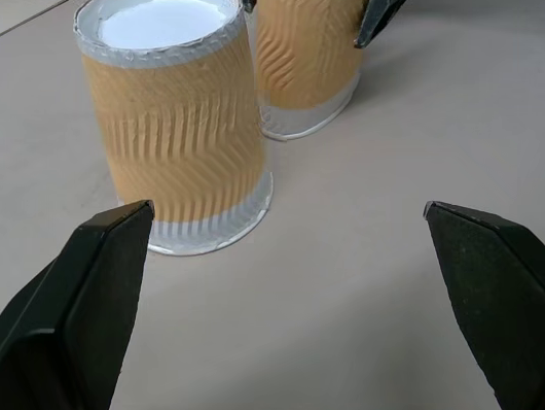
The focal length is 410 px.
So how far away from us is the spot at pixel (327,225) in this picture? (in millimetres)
about 178 millimetres
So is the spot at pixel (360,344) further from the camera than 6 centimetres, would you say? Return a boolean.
true
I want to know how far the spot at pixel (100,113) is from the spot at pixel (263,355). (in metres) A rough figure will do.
about 0.10 metres
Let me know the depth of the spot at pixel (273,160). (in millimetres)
about 204 millimetres
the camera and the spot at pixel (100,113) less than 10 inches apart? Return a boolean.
true
